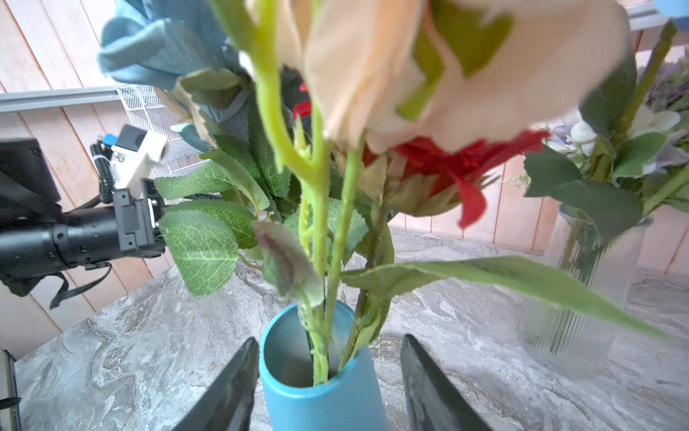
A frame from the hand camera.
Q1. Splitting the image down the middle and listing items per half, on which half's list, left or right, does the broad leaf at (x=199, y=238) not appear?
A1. right

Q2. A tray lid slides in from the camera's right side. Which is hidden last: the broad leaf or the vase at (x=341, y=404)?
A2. the broad leaf

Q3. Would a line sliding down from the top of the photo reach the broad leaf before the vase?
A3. yes

